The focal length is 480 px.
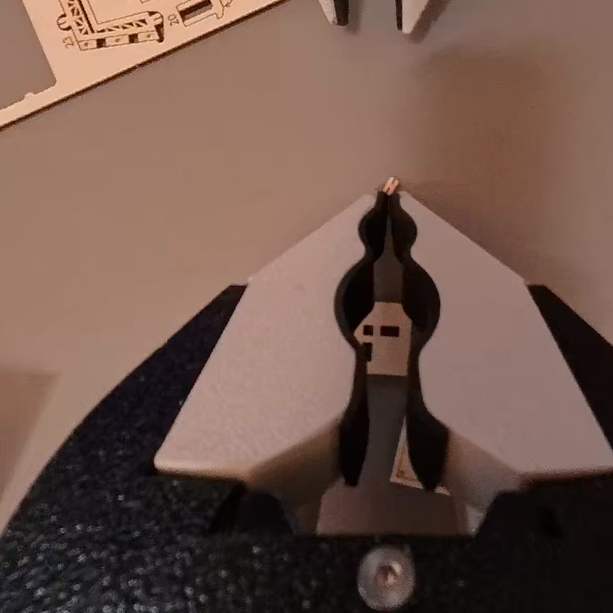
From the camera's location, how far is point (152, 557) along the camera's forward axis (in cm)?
6.3

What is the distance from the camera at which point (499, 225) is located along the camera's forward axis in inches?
5.58

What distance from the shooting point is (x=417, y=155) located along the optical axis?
0.14 m

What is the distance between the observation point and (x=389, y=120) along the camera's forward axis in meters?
0.15

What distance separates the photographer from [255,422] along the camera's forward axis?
0.247 ft

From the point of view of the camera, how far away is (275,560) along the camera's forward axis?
0.185ft

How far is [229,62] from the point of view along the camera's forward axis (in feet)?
0.51
